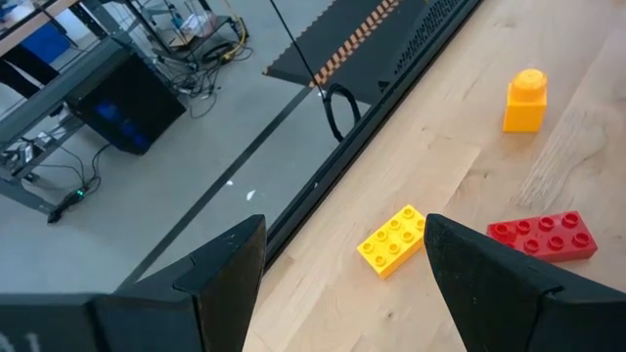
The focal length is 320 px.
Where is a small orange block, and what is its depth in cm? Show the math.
Position in the image: (525, 101)
Edge pixels: (522, 132), (529, 69)
Apparent span = √((529 - 522)² + (132 - 69)²) = 63 px
Actual span ≈ 6.1 cm
Depth = focal length × actual span / apparent span = 320 × 6.1 / 63 = 31.0 cm
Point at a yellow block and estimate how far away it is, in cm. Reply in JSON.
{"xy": [393, 241], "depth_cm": 27.7}
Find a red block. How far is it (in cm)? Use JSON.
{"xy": [545, 238], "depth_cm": 23.7}
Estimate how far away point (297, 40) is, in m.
2.193
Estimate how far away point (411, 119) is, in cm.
37.0
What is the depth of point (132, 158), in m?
2.074
